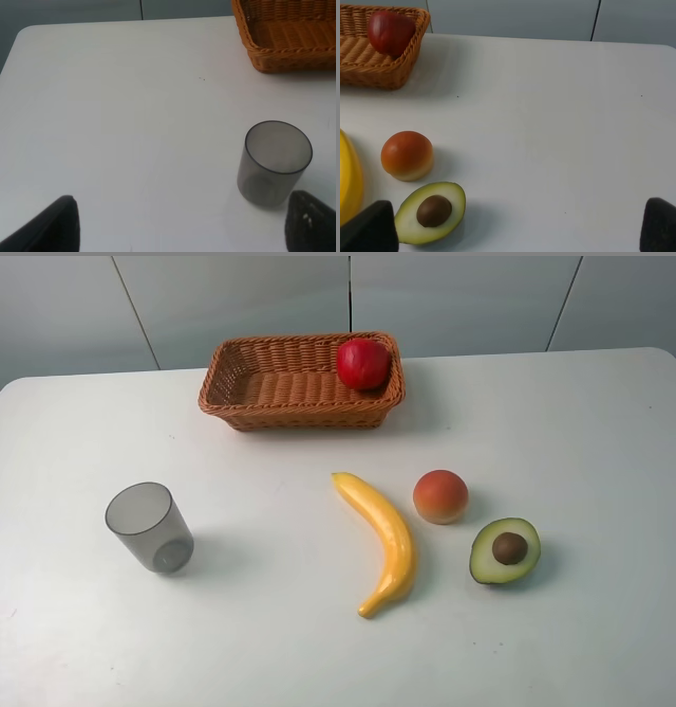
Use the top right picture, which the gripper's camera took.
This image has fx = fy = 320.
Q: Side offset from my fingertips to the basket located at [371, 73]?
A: Measured sideways from the fingers, the position of the basket located at [371, 73] is 19.6 centimeters to the left.
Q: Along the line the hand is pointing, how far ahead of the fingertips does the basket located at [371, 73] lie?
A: The axial distance from the jaws to the basket located at [371, 73] is 38.2 centimeters.
